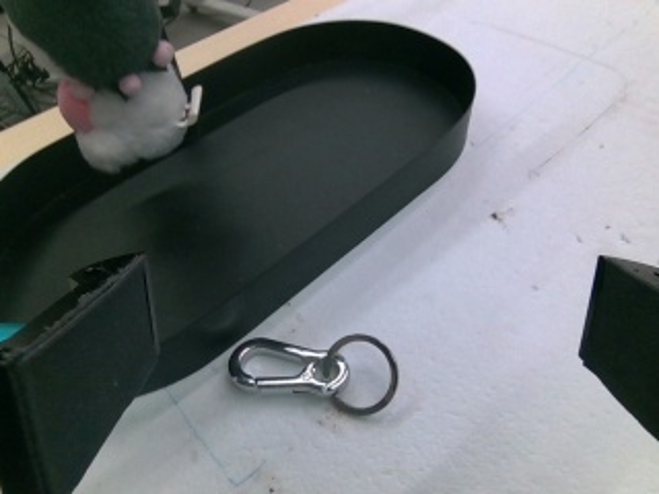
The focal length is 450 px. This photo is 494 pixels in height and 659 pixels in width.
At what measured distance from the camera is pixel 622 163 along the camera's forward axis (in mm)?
244

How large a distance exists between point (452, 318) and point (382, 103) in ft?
0.529

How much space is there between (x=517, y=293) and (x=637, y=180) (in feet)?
0.341

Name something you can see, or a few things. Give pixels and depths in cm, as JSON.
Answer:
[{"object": "metal clip", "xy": [311, 371], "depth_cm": 17.6}]

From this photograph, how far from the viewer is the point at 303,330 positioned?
0.195m

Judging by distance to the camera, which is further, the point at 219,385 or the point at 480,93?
the point at 480,93

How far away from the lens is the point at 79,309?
67 millimetres

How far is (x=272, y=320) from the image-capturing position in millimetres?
199

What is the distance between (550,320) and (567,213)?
2.57 inches

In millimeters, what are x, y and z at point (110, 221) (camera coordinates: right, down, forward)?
(-121, -14, 244)

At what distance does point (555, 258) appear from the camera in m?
0.209

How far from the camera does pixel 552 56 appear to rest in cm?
31.7

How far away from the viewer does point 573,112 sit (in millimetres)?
276

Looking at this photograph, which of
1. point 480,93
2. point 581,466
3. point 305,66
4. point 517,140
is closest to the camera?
point 581,466

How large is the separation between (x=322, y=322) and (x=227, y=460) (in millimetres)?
66

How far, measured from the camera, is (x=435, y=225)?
22.7 cm

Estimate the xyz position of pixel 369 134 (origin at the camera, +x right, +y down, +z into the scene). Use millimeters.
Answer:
(25, -69, 275)

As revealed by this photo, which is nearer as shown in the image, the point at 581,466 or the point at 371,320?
the point at 581,466
